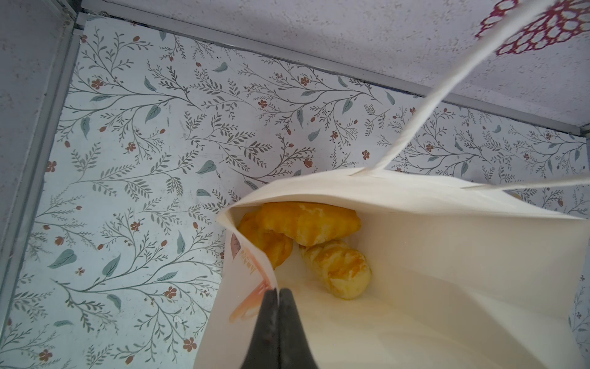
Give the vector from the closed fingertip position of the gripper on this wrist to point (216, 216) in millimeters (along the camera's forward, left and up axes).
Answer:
(235, 98, 1)

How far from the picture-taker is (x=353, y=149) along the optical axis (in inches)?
15.43

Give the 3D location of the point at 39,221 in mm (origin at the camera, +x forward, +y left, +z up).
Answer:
(290, 337, -51)

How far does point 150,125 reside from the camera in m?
0.331

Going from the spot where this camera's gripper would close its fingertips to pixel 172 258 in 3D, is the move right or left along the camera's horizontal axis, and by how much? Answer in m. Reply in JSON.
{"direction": "left", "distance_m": 0.161}

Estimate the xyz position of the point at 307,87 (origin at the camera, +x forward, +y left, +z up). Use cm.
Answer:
(38.9, -5.3, 16.8)

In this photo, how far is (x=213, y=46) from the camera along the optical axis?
14.38 inches

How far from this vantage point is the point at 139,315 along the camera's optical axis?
29.9cm

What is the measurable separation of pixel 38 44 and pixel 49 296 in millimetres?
369

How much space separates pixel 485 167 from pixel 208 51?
1.990 ft

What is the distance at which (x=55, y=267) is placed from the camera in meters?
0.287

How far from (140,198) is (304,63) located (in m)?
0.363

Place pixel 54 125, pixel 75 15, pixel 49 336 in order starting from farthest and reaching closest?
pixel 75 15
pixel 54 125
pixel 49 336

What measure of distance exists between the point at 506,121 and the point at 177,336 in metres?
0.772

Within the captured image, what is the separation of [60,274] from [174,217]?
0.162 m

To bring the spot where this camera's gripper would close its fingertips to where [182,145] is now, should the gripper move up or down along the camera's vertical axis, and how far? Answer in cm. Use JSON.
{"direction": "up", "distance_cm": 10.7}

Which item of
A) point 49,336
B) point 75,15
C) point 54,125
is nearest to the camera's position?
point 49,336

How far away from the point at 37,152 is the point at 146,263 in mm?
219

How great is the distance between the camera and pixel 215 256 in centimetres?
32.6

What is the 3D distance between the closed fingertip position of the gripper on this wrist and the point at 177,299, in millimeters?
287

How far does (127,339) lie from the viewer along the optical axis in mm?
293

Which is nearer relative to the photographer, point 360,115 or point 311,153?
point 311,153

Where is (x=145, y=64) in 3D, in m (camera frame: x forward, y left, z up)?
(0.341, 0.219, 0.183)

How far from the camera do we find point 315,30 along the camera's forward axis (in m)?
0.372

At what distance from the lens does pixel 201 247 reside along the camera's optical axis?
32.4cm

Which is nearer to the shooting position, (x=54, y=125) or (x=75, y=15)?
(x=54, y=125)

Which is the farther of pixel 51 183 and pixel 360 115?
pixel 360 115
